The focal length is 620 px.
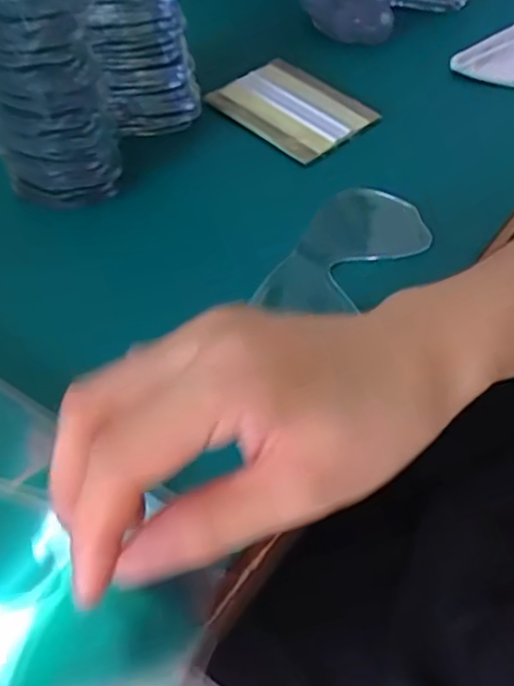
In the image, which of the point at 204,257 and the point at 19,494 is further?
the point at 204,257

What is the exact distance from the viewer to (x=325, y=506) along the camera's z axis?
0.19 meters

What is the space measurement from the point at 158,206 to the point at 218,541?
0.33 meters

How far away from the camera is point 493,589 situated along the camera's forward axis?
0.34 meters

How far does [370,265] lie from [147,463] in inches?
8.72

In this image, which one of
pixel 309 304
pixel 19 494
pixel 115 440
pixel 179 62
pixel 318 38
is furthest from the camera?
pixel 318 38

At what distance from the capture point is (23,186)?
38.1 cm

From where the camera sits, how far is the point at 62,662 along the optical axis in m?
0.22

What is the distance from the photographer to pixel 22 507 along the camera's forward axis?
259 mm

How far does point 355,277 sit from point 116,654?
22.3 centimetres

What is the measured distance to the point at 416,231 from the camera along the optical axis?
1.199 feet

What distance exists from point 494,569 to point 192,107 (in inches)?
13.48

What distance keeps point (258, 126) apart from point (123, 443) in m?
0.31

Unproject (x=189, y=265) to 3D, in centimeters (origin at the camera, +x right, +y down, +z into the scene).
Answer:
(-5.5, -6.4, 52.1)

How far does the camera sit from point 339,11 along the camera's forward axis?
0.49 metres

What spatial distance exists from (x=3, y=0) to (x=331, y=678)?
425 mm

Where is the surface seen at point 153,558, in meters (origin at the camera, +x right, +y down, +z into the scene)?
(-0.029, 0.062, 0.180)

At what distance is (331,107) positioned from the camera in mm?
438

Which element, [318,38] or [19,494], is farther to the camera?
[318,38]

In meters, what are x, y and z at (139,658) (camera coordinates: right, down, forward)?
(-0.042, 0.113, 0.224)

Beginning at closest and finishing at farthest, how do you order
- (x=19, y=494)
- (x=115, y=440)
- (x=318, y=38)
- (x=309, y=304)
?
(x=115, y=440) < (x=19, y=494) < (x=309, y=304) < (x=318, y=38)

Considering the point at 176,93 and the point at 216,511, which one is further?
the point at 176,93

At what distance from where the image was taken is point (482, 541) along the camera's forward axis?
1.158 feet
